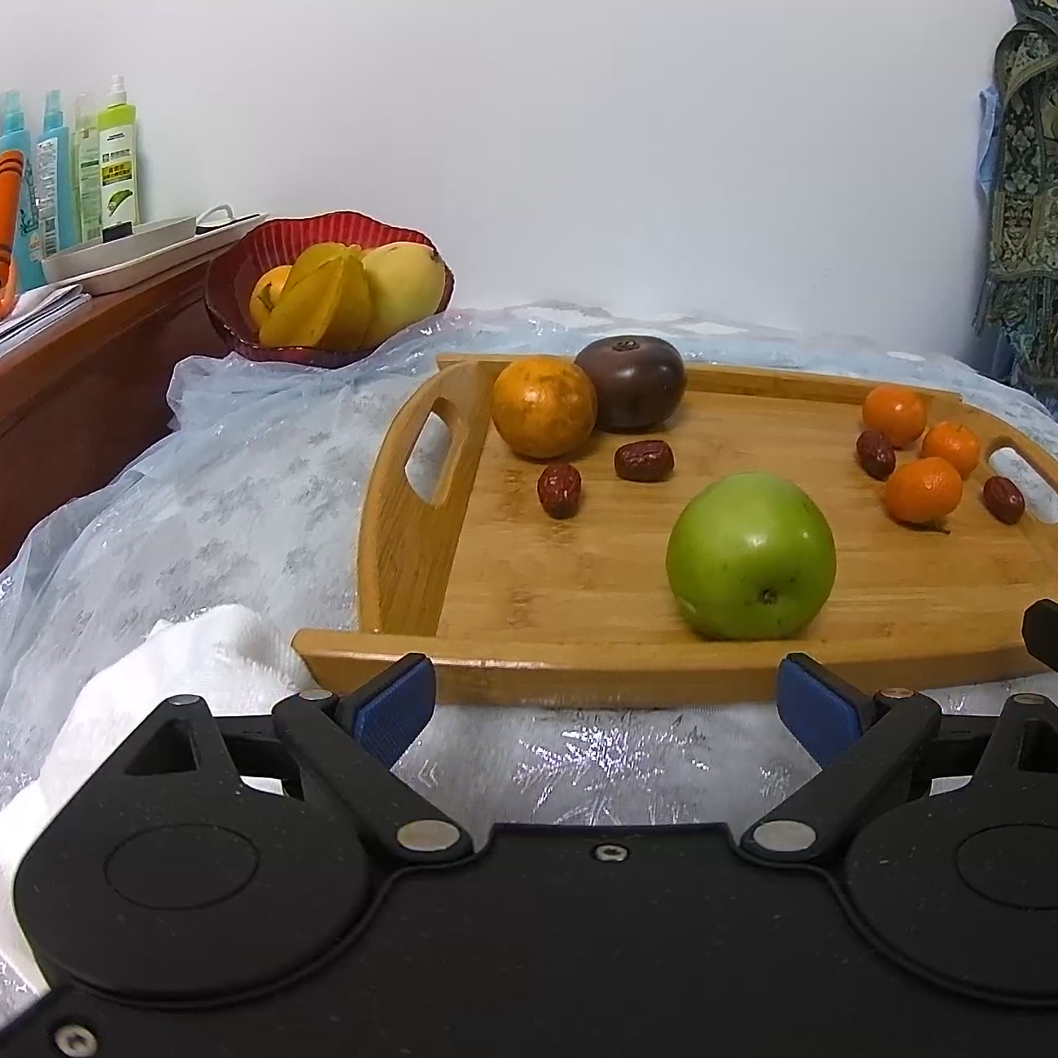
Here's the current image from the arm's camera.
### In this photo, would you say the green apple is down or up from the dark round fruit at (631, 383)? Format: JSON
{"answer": "down"}

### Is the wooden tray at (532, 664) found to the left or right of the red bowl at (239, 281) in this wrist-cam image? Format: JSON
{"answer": "right"}

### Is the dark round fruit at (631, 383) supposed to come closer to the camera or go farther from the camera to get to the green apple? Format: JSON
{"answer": "closer"}

